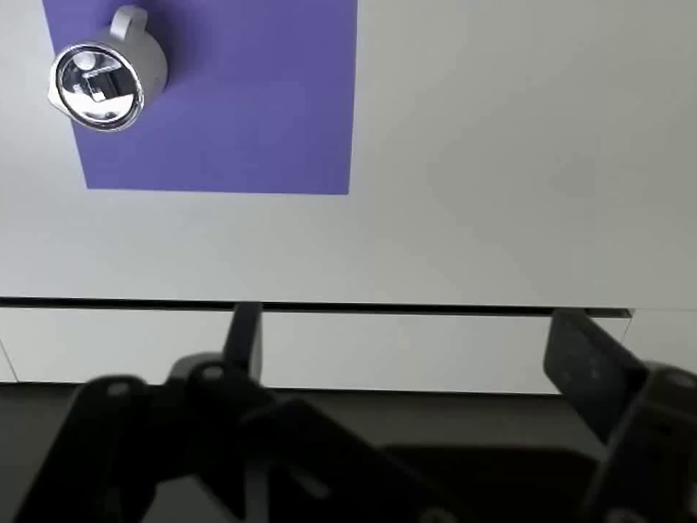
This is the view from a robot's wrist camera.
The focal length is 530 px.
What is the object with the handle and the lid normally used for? Holding drinks
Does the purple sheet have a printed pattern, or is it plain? The purple sheet is plain, with no printed pattern on it.
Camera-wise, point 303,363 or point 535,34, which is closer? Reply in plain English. It's point 535,34.
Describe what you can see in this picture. Your open black gripper is in front of a white surface, where a white mug with a clear lid sits on a purple sheet.
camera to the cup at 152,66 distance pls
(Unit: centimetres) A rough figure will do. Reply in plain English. Its depth is about 52 cm.
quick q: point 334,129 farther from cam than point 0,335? no
